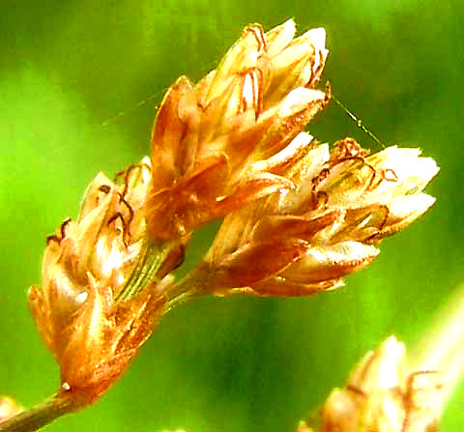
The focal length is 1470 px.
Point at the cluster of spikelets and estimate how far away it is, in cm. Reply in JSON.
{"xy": [235, 183], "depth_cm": 3.9}
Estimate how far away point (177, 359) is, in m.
0.06
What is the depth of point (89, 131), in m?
0.06
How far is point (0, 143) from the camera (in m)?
0.06
